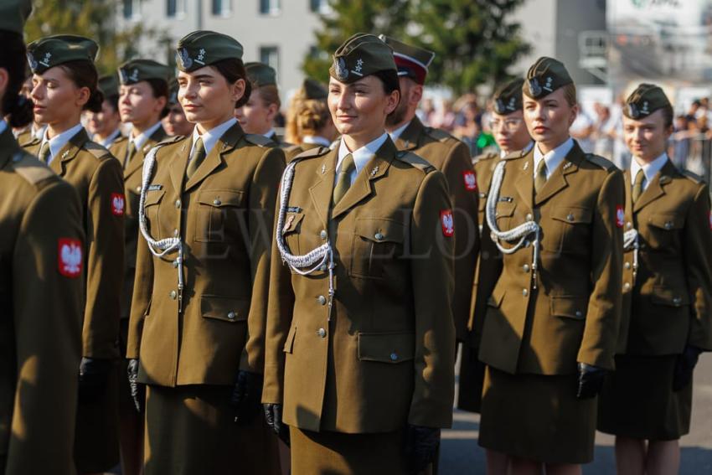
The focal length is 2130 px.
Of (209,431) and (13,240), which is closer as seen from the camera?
(13,240)

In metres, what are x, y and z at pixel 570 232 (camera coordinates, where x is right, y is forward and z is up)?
(0.98, 9.75, 0.02)

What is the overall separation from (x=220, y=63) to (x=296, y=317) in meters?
1.41

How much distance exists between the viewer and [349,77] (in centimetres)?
767

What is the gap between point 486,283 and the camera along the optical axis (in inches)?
419

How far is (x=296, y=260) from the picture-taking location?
7.72 metres

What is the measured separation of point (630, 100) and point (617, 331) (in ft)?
7.29

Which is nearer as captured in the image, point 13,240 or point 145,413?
point 13,240

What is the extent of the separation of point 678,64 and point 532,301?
50685mm

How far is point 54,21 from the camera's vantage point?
43.8 metres

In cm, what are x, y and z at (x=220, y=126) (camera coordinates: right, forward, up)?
(-56, 888, 46)

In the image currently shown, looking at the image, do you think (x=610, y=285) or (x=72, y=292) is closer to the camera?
(x=72, y=292)

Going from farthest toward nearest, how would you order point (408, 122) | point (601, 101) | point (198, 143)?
1. point (601, 101)
2. point (408, 122)
3. point (198, 143)

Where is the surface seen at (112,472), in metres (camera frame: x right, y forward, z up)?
(-1.45, 12.68, -1.40)

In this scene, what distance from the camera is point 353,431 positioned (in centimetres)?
746

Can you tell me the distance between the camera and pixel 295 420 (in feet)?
25.2

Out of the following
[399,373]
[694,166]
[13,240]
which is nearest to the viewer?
[13,240]

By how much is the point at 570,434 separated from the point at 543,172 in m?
1.28

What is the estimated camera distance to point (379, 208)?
298 inches

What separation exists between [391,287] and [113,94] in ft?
22.8

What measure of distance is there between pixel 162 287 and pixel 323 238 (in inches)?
50.2

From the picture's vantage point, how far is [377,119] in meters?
7.78

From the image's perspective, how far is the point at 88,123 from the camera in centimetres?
1399
